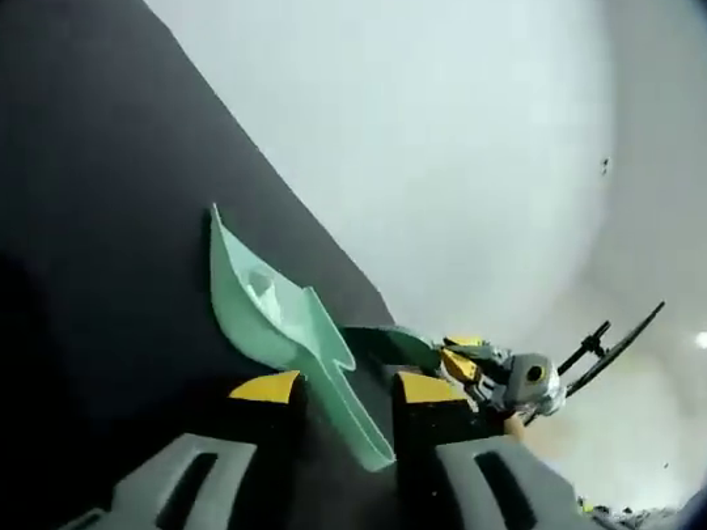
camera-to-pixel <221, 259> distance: 5.7 inches
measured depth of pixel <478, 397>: 11.9 inches
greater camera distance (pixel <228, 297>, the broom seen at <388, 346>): the broom seen at <388, 346>
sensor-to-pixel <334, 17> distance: 16.5 inches
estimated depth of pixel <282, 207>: 17.9 inches
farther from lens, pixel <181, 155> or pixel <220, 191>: pixel <220, 191>
